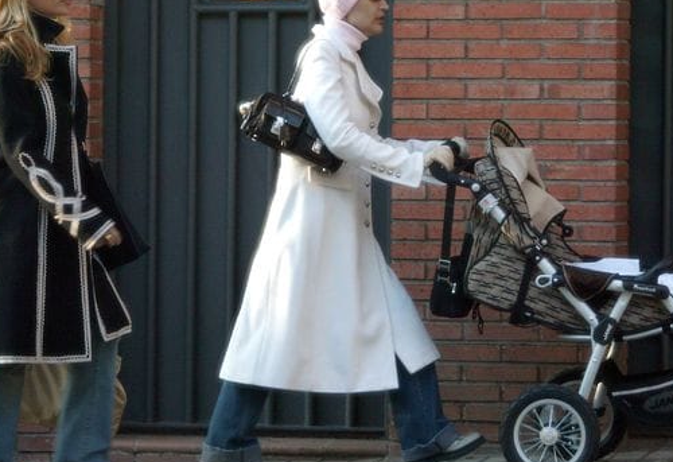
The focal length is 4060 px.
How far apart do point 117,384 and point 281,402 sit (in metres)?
2.91

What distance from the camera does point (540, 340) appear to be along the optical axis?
16.3 m

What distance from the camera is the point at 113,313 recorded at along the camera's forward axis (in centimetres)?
1402

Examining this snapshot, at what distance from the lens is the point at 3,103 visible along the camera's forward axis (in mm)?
13474

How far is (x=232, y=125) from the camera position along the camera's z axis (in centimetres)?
1709

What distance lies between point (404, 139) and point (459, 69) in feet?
1.20

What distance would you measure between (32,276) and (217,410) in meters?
1.70

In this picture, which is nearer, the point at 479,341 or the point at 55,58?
the point at 55,58

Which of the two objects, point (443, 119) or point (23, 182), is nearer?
point (23, 182)

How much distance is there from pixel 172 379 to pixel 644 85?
2.39 m

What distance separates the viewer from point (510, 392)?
16.4 meters

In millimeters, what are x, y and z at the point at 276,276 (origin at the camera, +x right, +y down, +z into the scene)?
(-220, 168, 14933)

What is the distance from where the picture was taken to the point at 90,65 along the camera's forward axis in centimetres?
1688

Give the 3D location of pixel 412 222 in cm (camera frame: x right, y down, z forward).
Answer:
(31, -3, 1651)

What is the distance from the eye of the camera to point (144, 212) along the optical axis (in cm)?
1723

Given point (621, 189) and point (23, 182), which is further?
point (621, 189)

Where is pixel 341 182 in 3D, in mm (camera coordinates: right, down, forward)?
(17, -179, 15015)

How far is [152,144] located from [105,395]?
3210 millimetres

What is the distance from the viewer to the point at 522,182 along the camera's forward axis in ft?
48.9

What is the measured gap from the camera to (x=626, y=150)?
53.9 ft

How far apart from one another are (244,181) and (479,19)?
1.40m
